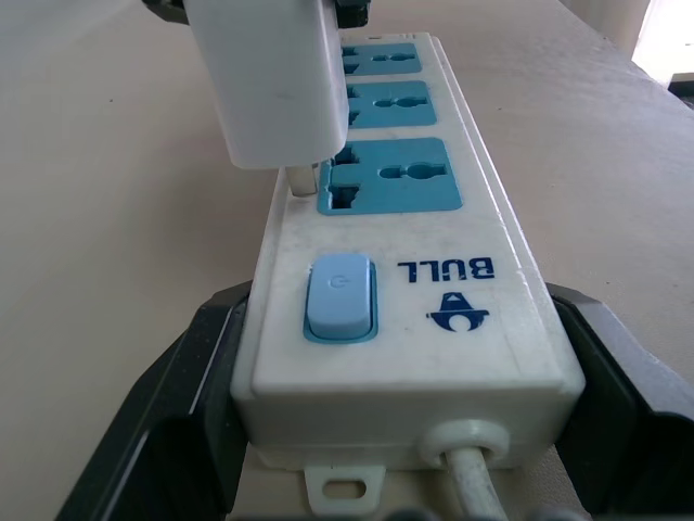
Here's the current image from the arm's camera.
How much distance separates the camera from the spot at (x=433, y=94)? A rough figure will do. Don't use digits.
fourteen centimetres
Need to know the nearer one: the spot at (x=615, y=130) or the spot at (x=496, y=320).
the spot at (x=496, y=320)
What's the as-the-crow-flies distance from the switch at (x=341, y=297) to the spot at (x=294, y=152)? A rough figure will do. Don't use digits.
three centimetres
How far is it from the spot at (x=615, y=130) over to the spot at (x=407, y=46)? A rough figure will do. Don't use digits.
nine centimetres
So how much further back is the spot at (x=407, y=46) than the spot at (x=294, y=152), then? A rough figure will do. Don't use digits.
nine centimetres
Tell me the distance from the viewpoint to the switch at (x=341, y=297). A rough figure will do. Don't use digits.
seven centimetres
